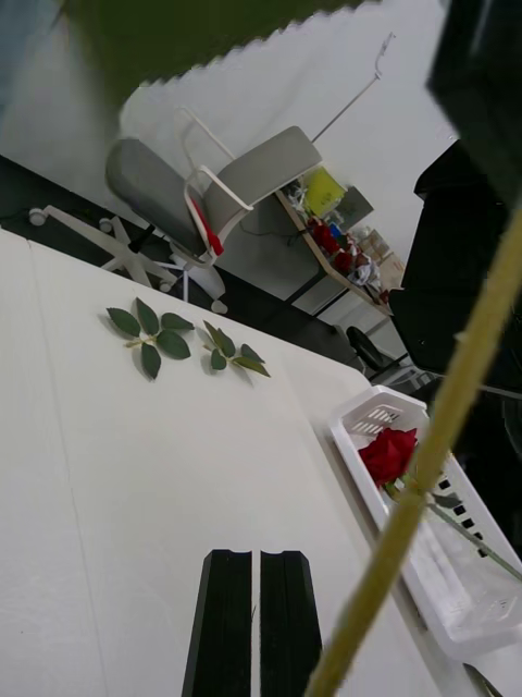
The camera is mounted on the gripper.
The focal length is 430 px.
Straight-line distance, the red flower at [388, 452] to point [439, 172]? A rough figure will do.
Looks like 630 millimetres.
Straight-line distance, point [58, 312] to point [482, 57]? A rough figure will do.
Looks like 418 millimetres.
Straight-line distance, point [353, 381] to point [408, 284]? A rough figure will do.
Looks like 940 millimetres.
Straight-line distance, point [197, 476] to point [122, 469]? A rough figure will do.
Looks like 88 millimetres.
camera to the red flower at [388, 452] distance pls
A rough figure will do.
678 millimetres or so.
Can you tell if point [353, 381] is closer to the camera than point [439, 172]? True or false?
false
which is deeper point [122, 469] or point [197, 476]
Point [197, 476] is further.
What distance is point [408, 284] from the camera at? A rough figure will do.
Depth: 114 millimetres.
